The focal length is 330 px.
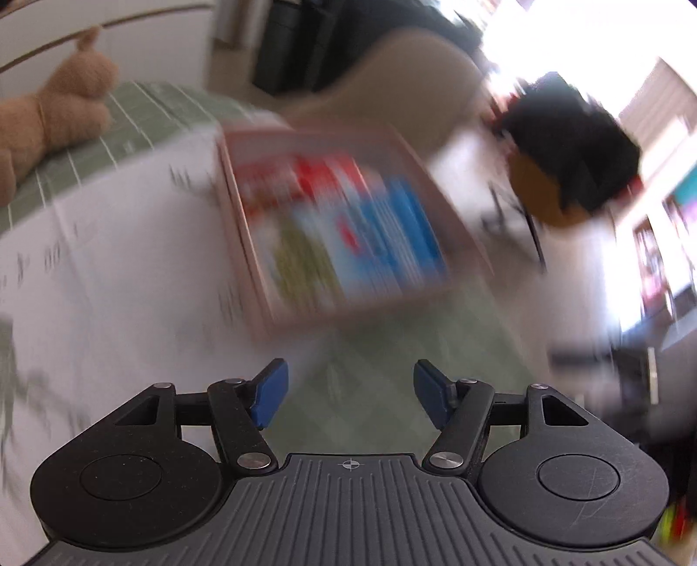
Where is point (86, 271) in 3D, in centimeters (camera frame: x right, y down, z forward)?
(-21.4, -1.4, 20.3)

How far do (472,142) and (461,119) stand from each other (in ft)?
6.440

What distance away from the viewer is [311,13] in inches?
58.05

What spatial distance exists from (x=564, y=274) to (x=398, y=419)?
7.269ft

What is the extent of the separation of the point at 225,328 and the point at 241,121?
0.278 m

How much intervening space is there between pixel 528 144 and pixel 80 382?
1704mm

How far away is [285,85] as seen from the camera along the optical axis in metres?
1.884

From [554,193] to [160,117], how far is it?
164.6 cm

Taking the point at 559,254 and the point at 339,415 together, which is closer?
the point at 339,415

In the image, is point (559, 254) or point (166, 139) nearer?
point (166, 139)

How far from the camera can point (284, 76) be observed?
180.2cm

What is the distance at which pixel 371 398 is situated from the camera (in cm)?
22.9

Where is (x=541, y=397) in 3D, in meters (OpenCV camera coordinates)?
(0.056, 0.032, 0.079)

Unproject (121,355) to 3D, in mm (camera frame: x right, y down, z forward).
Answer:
(-158, 47, 184)

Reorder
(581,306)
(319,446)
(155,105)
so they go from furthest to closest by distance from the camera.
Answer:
(581,306), (155,105), (319,446)

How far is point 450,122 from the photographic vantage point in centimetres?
77.9

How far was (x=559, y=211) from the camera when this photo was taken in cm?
140.2

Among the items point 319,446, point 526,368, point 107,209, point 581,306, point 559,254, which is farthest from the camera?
point 559,254

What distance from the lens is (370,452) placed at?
0.676ft

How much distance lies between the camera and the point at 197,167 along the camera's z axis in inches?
11.59

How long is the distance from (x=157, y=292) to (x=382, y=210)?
0.185 meters

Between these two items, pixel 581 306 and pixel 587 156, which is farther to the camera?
pixel 581 306

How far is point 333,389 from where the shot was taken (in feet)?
0.733
